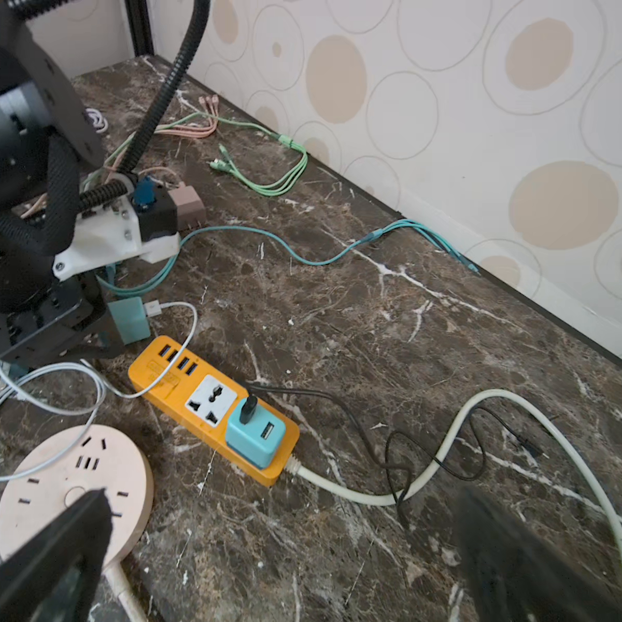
Input: Suppose the orange power strip moved straight down the image without any sideways drift. Would it end up in the right half of the frame?
Output: No.
Input: Which side edge, right or left, could the orange power strip reach only after the longer sideways trip?
Output: Right.
